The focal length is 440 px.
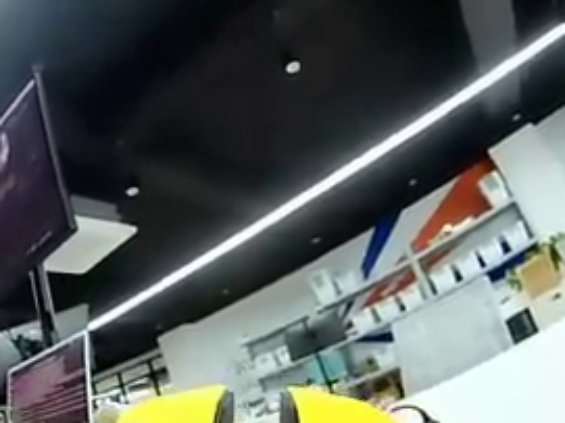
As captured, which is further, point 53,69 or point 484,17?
point 484,17

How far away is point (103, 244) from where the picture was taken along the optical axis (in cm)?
350.6

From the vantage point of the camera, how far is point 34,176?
0.716m

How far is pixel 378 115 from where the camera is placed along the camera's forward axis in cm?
388.4

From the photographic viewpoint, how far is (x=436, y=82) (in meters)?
3.712

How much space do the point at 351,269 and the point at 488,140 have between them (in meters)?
2.464

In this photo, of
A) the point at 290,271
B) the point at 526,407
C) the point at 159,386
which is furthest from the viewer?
the point at 290,271

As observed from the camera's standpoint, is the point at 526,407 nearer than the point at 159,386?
Yes

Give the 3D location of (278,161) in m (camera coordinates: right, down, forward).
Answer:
(-0.037, -0.450, 3.939)

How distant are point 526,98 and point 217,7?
3.988 metres

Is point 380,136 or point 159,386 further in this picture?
point 159,386

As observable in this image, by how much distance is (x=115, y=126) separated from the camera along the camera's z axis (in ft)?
9.413

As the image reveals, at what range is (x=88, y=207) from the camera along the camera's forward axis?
3.174 metres

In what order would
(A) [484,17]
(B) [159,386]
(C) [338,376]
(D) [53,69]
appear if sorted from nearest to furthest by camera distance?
(D) [53,69] → (A) [484,17] → (C) [338,376] → (B) [159,386]

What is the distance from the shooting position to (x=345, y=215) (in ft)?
17.516

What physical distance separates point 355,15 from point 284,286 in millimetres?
4037

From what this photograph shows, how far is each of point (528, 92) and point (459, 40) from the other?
1788mm

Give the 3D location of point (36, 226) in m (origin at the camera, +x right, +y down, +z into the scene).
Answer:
(-0.440, 0.031, 0.703)

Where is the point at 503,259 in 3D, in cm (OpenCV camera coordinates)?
(256.2, 57.7, 462.7)

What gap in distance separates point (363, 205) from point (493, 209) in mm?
1607

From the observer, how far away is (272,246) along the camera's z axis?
5307 mm

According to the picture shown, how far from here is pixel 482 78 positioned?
11.700 feet

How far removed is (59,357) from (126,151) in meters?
2.585
